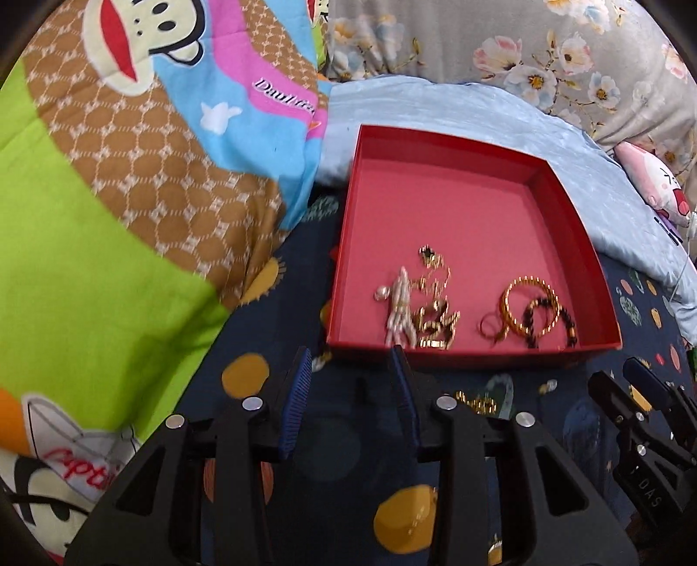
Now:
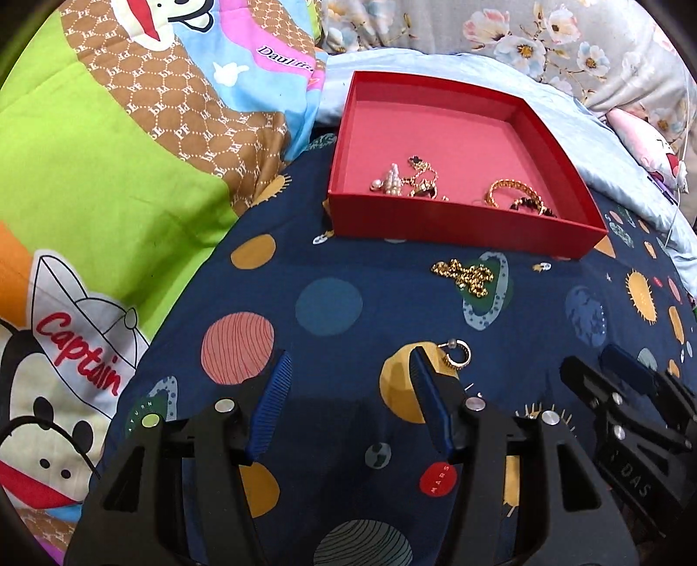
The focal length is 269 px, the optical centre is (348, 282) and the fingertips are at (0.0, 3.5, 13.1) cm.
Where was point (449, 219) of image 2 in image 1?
[458, 360]
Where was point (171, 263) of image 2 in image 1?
[160, 376]
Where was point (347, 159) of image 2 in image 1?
[350, 258]
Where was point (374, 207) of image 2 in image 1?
[378, 353]
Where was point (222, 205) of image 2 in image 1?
[209, 305]
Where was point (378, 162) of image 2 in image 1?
[385, 255]
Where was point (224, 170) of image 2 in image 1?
[208, 266]
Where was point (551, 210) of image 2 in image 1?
[567, 309]
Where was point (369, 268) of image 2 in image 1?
[368, 407]
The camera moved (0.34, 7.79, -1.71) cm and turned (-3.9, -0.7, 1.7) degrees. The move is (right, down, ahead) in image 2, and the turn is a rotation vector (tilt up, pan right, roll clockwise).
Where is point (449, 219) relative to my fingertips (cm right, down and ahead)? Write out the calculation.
Match in image 1: (458, 360)
Lens distortion: too large to triangulate
Estimated depth ≈ 16.9 cm
Right of the camera ≈ 6.8 cm
Down from the camera ≈ -4.3 cm
Offset = (right, down, depth) - fingertips = (6.8, -4.3, 16.9) - (0.0, 3.5, 13.1) = (6.8, -7.8, 3.8) cm
Between the fingers? no
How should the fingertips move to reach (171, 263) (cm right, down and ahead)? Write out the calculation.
Match in image 1: (160, 376)
Lens distortion: too large to triangulate
Estimated depth ≈ 17.1 cm
Right of the camera ≈ -13.4 cm
Down from the camera ≈ -1.5 cm
Offset = (right, down, depth) - fingertips = (-13.4, -1.5, 17.1) - (0.0, 3.5, 13.1) = (-13.4, -5.0, 4.0) cm
Between the fingers? no
